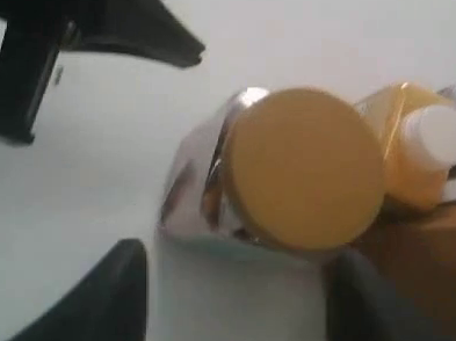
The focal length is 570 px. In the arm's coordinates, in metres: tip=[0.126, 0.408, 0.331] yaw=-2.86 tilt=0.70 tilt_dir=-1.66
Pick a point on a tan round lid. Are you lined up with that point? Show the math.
Tan round lid: at (302, 153)
Going straight down, the gripper lands at: (106, 305)
Offset right in the image ≈ 0.080 m
Offset up in the image ≈ 0.077 m
Image right, in the arm's axes = (cos(yaw), sin(yaw)) = (cos(-2.86), sin(-2.86)) = (-0.961, -0.278)
Image up, in the arm's axes = (-sin(yaw), cos(yaw)) = (0.278, -0.961)
Move = offset right · image right + offset up · image up = 0.080 · (-0.961, -0.278) + 0.077 · (0.278, -0.961) = (-0.055, -0.096) m
Target = tip + move = (0.126, 0.408) + (-0.055, -0.096) = (0.071, 0.312) m
Length of the move = √((-0.055)² + (-0.096)²) = 0.111 m
Lined up (within 0.02 m)? 0.111 ≥ 0.02, so no
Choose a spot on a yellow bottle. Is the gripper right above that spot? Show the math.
Yellow bottle: at (424, 133)
Going straight down, the gripper lands at: (106, 305)
Offset right in the image ≈ 0.164 m
Offset up in the image ≈ 0.100 m
Image right, in the arm's axes = (cos(yaw), sin(yaw)) = (cos(-2.86), sin(-2.86)) = (-0.961, -0.278)
Image up, in the arm's axes = (-sin(yaw), cos(yaw)) = (0.278, -0.961)
Move = offset right · image right + offset up · image up = 0.164 · (-0.961, -0.278) + 0.100 · (0.278, -0.961) = (-0.130, -0.142) m
Target = tip + move = (0.126, 0.408) + (-0.130, -0.142) = (-0.004, 0.266) m
Length of the move = √((-0.130)² + (-0.142)²) = 0.193 m
Lined up (within 0.02 m)? 0.193 ≥ 0.02, so no
